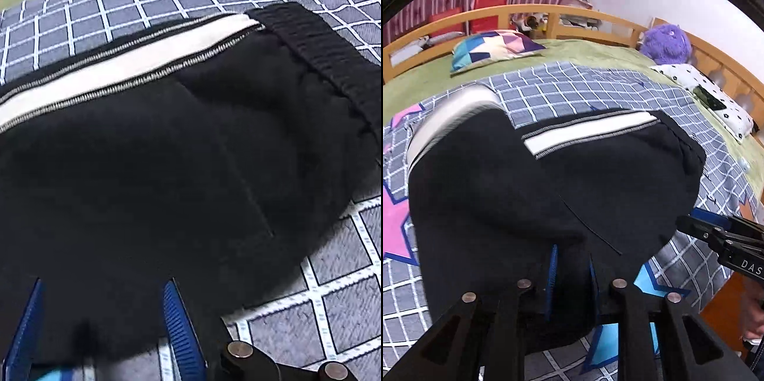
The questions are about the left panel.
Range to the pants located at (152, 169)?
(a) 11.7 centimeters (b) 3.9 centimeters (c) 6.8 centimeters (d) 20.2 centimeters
d
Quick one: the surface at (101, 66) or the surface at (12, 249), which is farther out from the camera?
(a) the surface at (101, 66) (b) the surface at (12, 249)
a
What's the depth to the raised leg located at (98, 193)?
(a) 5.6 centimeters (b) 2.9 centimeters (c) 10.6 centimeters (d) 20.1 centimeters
d
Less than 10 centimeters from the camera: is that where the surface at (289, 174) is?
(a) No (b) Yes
a
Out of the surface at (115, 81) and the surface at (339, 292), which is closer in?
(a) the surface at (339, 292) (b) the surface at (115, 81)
a
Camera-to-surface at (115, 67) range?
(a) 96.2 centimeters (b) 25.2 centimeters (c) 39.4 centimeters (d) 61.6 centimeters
b
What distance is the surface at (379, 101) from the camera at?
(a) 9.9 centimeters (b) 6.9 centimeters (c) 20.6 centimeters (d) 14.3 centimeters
c
